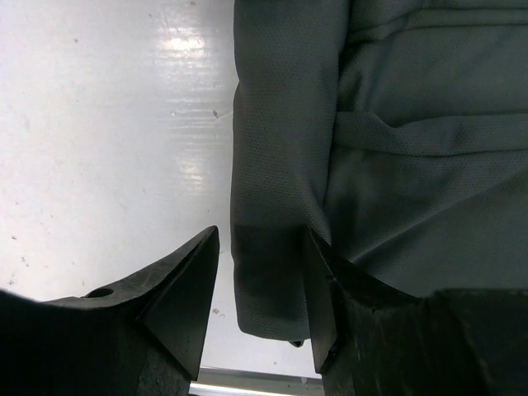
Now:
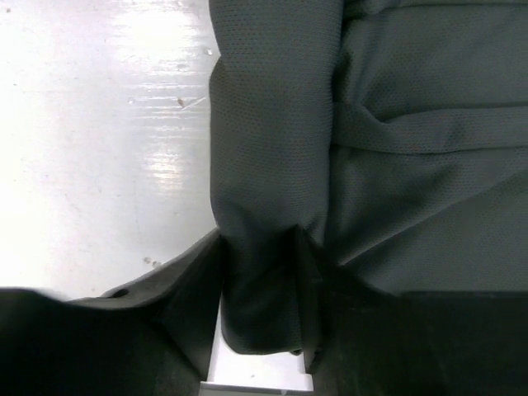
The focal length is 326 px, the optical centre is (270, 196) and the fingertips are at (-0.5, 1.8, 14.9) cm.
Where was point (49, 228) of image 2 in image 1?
[98, 224]
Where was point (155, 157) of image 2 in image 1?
[192, 162]
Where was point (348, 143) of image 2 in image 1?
[361, 146]
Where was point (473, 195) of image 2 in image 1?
[477, 192]
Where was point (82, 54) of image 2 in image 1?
[134, 74]
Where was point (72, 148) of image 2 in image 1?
[121, 154]
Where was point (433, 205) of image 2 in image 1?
[439, 203]
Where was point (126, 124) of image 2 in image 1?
[168, 133]
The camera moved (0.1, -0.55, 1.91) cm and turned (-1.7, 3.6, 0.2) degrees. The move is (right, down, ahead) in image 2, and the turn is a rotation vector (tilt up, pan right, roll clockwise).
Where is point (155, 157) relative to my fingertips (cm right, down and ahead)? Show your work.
In image 1: (192, 162)
Lens distortion: small
Without the rotation = (192, 162) rotated by (1.7, -3.6, -0.2) degrees = (170, 152)
Disparity in x = 170 - 155 = 15 px
Pixels from centre = 170 - 270 = -100 px
Depth = (focal length * move right - pixels from centre * move ahead) / disparity = (326 * 0.1 - (-100) * 1.91) / 15 = (32.6 - (-191)) / 15 = 223.6 / 15 = 14.9 cm
Right of the camera = (x - centre x) * depth / focal length = (155 - 270) * 14.9 / 326 = -5.3 cm
Down from the camera = (y - centre y) * depth / focal length = (157 - 196) * 14.9 / 326 = -1.8 cm
From the fingertips = (right, down, depth) - fingertips = (-5.3, -1.8, 14.9) - (-0.5, 1.8, 14.9) = (-4.8, -3.6, 0.0) cm
Between the fingers? no
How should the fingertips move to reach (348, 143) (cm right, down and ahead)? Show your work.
In image 1: (361, 146)
Lens distortion: small
Without the rotation = (361, 146) rotated by (1.7, -3.6, -0.2) degrees = (339, 137)
Disparity in x = 339 - 348 = -9 px, too small to triangulate
Depth ~ 13.1 cm
Right of the camera = (x - centre x) * depth / focal length = (348 - 270) * 13.1 / 326 = 3.1 cm
Down from the camera = (y - centre y) * depth / focal length = (143 - 196) * 13.1 / 326 = -2.1 cm
From the fingertips = (right, down, depth) - fingertips = (3.1, -2.1, 13.1) - (-0.5, 1.8, 14.9) = (3.6, -3.9, -1.8) cm
Between the fingers? no
